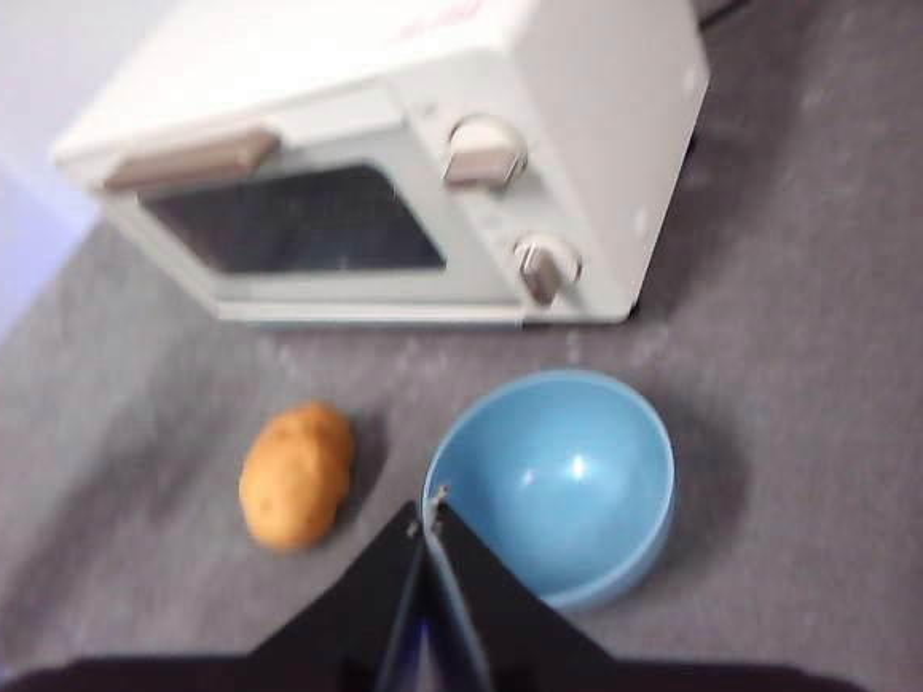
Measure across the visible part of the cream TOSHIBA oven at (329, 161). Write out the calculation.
Actual size ≈ 40.2 cm
Edge pixels: (56, 161), (681, 161)
Size in the image = 681 - 56 = 625 px
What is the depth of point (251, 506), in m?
0.428
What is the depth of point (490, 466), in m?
0.388
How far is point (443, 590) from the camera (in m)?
0.100
